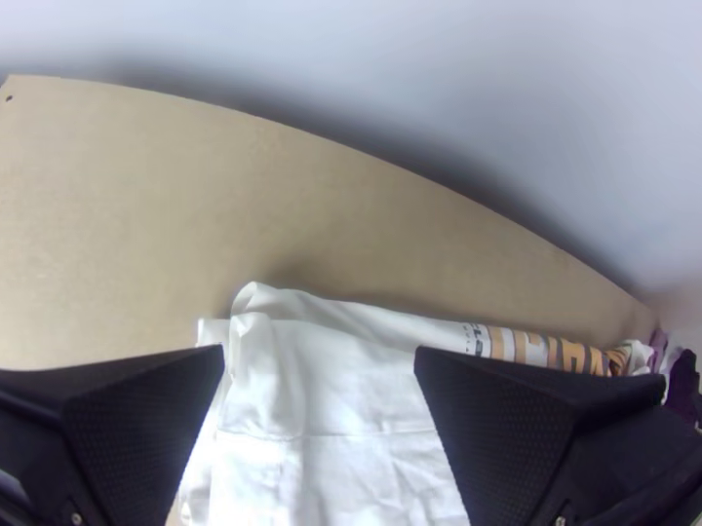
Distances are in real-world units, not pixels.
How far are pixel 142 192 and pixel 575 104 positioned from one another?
41.5 cm

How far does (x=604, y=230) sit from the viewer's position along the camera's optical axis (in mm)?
489

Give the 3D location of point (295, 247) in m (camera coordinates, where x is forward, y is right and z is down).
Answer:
(0.207, -0.034, -0.009)

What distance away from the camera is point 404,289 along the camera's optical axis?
0.762 ft

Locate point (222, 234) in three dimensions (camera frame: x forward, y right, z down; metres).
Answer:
(0.189, -0.076, -0.017)

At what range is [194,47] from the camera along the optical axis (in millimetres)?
271

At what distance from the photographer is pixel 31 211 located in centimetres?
13.5

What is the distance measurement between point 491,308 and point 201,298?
0.736 ft

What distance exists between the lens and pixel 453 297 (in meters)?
0.25

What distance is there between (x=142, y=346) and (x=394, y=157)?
362 mm

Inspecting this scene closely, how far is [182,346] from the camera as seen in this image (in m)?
0.16

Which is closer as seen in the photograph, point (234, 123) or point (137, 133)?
point (137, 133)

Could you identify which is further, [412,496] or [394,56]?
[394,56]

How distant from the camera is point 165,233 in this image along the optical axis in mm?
173

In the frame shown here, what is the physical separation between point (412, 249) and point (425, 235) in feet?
0.06

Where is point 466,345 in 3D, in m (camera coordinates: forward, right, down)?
(0.229, 0.085, 0.059)

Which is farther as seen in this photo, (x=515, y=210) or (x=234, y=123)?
(x=515, y=210)

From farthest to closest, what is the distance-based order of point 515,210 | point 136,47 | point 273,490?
point 515,210
point 136,47
point 273,490

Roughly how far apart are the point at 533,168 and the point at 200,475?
47.9 cm

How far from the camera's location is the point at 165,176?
0.598ft

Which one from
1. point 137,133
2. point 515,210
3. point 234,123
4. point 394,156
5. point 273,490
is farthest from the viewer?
point 515,210

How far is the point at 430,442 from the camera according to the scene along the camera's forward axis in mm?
202

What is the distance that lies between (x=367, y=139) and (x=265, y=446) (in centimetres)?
34.7
